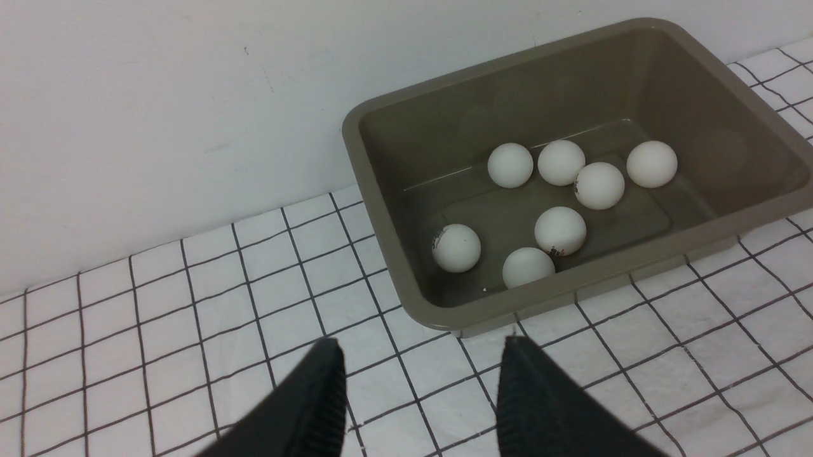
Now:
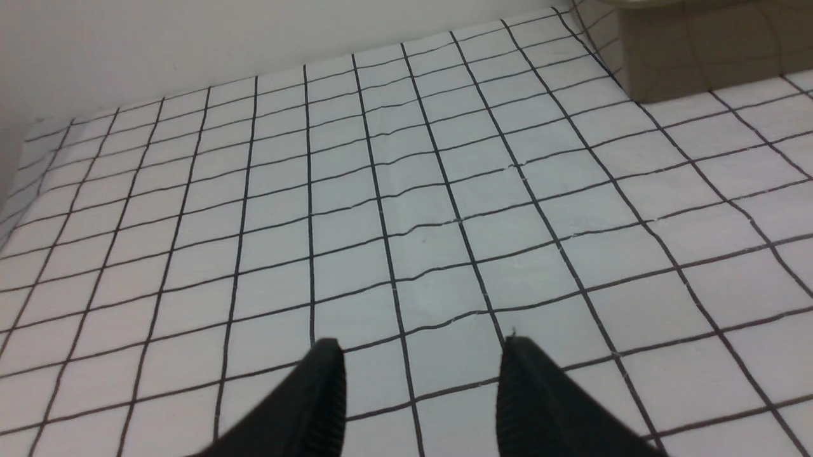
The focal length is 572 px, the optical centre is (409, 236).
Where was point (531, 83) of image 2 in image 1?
[364, 299]
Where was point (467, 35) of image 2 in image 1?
[298, 220]
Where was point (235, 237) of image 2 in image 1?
out of view
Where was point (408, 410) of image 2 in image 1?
out of view
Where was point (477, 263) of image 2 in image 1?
out of view
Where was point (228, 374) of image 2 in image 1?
out of view
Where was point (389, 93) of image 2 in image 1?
[226, 310]
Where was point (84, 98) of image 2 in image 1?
out of view
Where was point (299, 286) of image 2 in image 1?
out of view
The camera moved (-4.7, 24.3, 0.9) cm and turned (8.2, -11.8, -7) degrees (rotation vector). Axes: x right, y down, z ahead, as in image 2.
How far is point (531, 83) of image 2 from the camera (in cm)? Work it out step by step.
Match in image 1: (364, 299)
Lens distortion: small
Without the rotation = (364, 299) rotated by (-8.2, 11.8, 7) degrees = (470, 385)
Disparity in y = 385 - 83 = 302 px
Pixels from centre = 385 - 236 = 149 px
Depth = (focal length × move down - pixels from centre × move ahead) / disparity = (572 × 24.3 - 149 × 0.9) / 302 = (13899.6 - 134.1) / 302 = 13765.5 / 302 = 45.6 cm
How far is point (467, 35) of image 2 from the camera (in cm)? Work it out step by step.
Match in image 1: (298, 220)
Lens distortion: small
Without the rotation = (298, 220) rotated by (-8.2, 11.8, 7) degrees = (415, 296)
Disparity in y = 296 - 35 = 261 px
Pixels from centre = 296 - 236 = 60 px
Depth = (focal length × move down - pixels from centre × move ahead) / disparity = (572 × 24.3 - 60 × 0.9) / 261 = (13899.6 - 54) / 261 = 13845.6 / 261 = 53.0 cm
